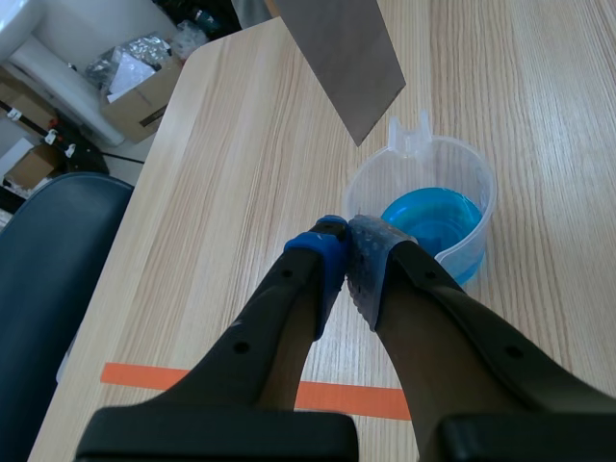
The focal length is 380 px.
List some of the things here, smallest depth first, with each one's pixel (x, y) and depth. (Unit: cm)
- orange tape strip: [382, 402]; 26.5 cm
- clear plastic cup: [442, 190]; 28.2 cm
- blue liquid: [439, 218]; 28.8 cm
- dark blue chair: [54, 250]; 48.8 cm
- cardboard box: [41, 160]; 183.0 cm
- cardboard box: [13, 91]; 185.6 cm
- clear plastic bag: [151, 50]; 192.8 cm
- clear plastic bag: [190, 38]; 193.7 cm
- cardboard box: [139, 113]; 193.9 cm

